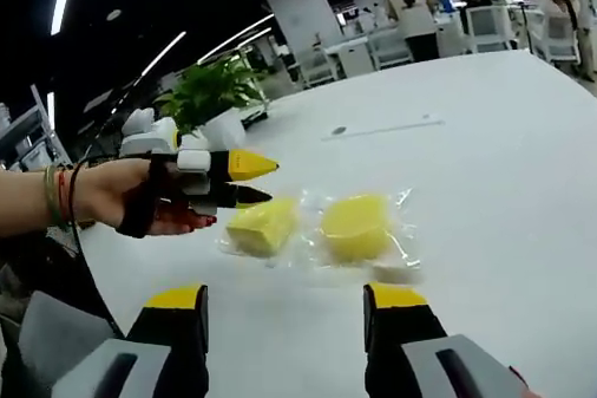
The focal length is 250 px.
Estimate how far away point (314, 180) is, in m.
0.446
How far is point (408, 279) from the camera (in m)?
0.207
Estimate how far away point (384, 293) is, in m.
0.090
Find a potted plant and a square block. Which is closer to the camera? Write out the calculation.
Potted plant: at (215, 87), depth ≈ 76.4 cm
Square block: at (260, 226), depth ≈ 32.7 cm
Comparison: 32.7 < 76.4
Closer to the camera: square block
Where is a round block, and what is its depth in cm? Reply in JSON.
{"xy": [356, 226], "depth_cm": 25.5}
